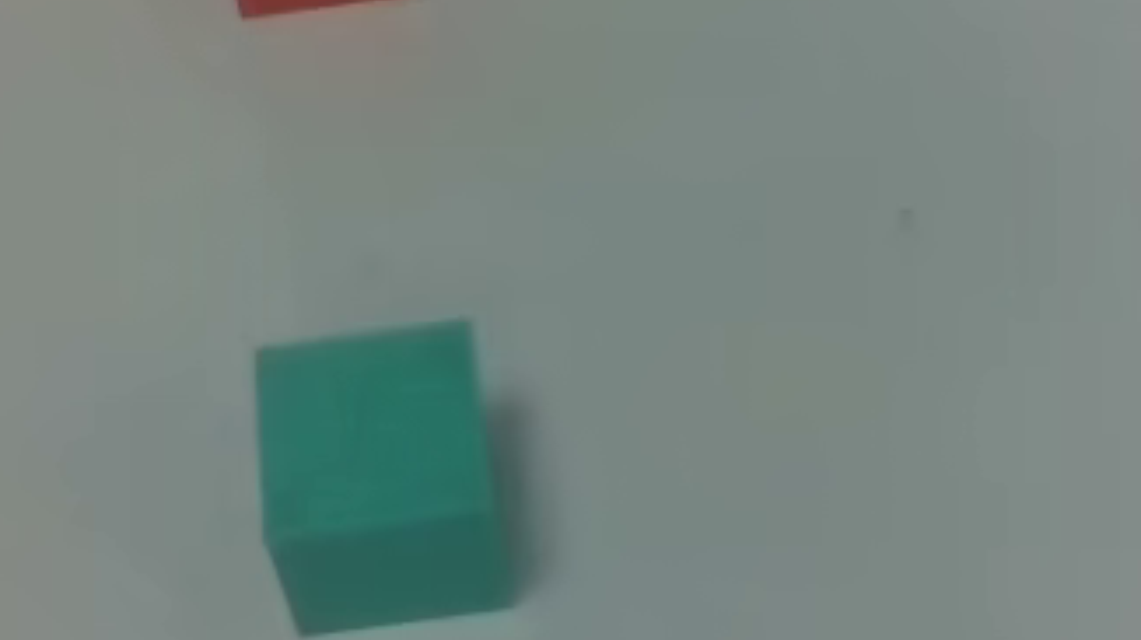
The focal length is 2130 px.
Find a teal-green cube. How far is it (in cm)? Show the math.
Location: (383, 519)
Edges: (264, 496), (492, 461)
Span in pixels = √((492 - 264)² + (496 - 461)²) = 231 px
True span ≈ 3.8 cm
Distance = focal length × true span / span in pixels = 2130 × 3.8 / 231 = 35.0 cm
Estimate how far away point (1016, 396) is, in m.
0.42
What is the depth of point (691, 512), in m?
0.41
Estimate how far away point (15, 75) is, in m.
0.48
